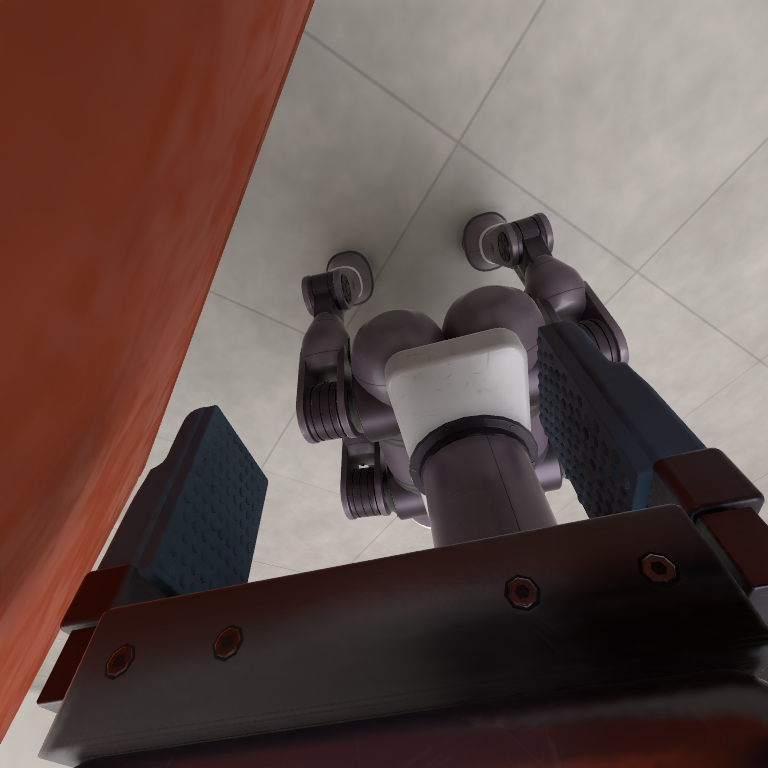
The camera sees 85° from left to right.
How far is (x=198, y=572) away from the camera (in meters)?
0.098

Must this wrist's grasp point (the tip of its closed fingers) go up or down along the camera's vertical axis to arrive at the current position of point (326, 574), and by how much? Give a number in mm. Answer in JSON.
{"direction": "down", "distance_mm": 21}

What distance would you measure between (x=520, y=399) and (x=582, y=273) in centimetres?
70.9

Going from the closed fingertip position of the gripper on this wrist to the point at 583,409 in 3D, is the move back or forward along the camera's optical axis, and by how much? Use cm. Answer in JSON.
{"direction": "back", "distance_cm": 3.8}

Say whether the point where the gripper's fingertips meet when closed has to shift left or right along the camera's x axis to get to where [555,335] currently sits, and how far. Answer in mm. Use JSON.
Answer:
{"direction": "right", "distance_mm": 44}

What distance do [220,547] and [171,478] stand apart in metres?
0.023

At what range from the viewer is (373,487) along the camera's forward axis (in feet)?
2.566

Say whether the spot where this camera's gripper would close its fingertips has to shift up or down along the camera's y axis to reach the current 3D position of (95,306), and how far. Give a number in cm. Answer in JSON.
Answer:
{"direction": "up", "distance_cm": 2.3}

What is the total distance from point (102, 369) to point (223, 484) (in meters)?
0.044

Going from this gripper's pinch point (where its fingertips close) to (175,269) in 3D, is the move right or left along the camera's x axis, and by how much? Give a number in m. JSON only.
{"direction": "left", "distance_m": 0.062}

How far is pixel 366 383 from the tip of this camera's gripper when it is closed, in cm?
48.0

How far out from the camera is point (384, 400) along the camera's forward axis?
0.612 metres

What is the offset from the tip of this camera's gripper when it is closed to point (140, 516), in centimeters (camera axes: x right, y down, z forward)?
(-5.6, 2.1, -3.6)

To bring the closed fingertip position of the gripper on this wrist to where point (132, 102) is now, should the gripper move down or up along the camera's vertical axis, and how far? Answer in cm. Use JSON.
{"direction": "up", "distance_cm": 4.5}

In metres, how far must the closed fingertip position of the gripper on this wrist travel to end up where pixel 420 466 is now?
0.508

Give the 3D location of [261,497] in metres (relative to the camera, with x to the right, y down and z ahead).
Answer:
(-0.041, 0.038, 0.137)

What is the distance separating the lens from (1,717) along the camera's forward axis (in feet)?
0.521

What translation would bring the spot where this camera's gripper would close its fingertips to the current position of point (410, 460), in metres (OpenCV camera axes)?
(0.039, 0.106, 0.493)

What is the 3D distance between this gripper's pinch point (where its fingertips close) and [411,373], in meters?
0.402

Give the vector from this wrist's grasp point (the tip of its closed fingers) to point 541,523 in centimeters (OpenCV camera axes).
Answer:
(18.0, 15.0, 34.4)
